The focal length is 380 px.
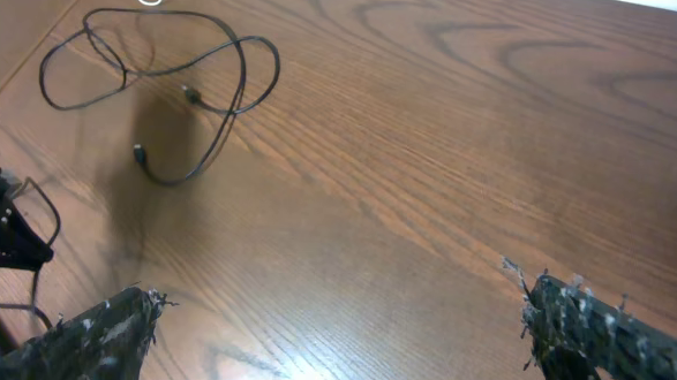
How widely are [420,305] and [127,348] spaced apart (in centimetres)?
32.0

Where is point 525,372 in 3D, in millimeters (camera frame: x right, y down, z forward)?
(161, 158, 327)

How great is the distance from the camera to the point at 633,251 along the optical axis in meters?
0.33

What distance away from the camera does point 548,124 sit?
393 mm

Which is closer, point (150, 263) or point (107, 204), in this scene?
point (150, 263)

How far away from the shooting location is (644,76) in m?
0.38

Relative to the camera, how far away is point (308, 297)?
0.40 meters

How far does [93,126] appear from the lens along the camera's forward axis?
1.946ft

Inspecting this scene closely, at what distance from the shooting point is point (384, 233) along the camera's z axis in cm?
40.2

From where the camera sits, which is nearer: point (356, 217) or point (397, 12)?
point (356, 217)

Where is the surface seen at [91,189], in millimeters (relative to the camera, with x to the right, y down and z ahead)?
(-369, -1, 547)

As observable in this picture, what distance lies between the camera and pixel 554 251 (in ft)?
1.15

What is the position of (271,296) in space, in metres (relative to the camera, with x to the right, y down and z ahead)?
(-0.074, 0.118, 0.413)

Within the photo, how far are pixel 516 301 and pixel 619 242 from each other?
0.11m

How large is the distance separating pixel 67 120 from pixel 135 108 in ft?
0.48

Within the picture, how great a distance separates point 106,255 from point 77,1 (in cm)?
57.5

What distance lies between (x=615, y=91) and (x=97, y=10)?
2.810 ft

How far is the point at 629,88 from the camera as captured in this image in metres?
0.38

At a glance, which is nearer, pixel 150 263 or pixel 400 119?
pixel 400 119

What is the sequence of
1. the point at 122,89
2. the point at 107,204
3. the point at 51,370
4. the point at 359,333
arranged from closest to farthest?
the point at 51,370 → the point at 359,333 → the point at 107,204 → the point at 122,89

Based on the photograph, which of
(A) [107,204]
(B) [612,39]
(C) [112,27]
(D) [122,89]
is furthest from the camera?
(C) [112,27]

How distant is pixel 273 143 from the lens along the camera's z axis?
48.1 centimetres

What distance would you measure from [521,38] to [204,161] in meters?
0.42
